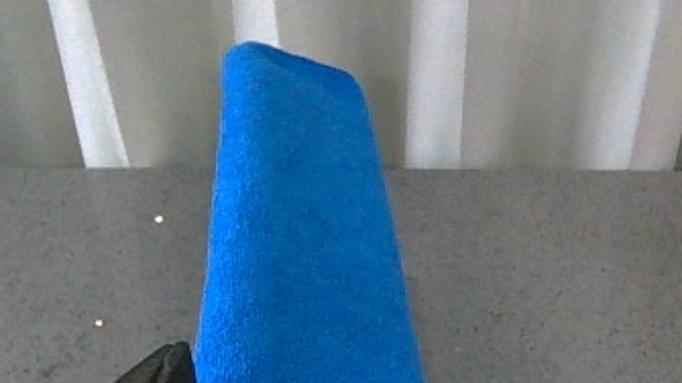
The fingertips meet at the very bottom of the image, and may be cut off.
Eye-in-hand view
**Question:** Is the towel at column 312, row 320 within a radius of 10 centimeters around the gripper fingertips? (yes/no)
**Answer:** No

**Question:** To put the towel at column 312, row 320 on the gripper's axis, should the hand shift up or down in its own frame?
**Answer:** Down

